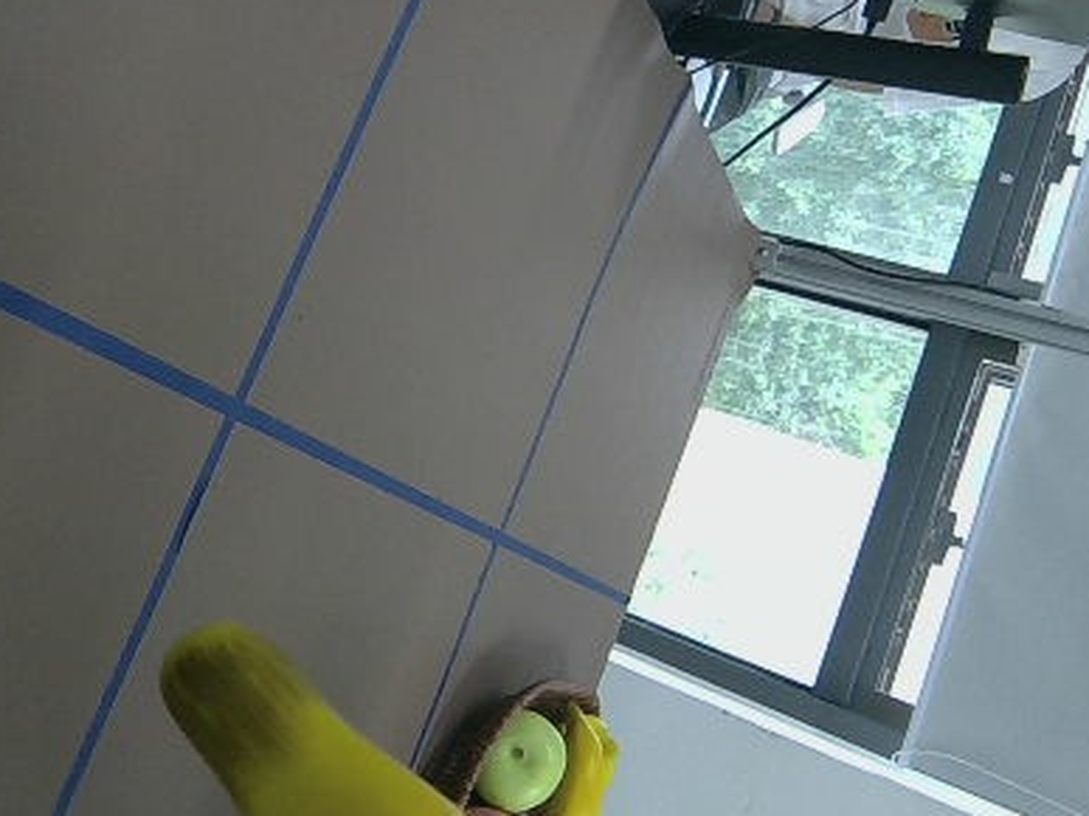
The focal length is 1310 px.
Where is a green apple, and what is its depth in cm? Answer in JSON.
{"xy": [524, 763], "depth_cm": 101.0}
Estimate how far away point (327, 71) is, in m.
0.647
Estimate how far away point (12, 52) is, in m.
0.477
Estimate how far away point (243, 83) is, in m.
0.593
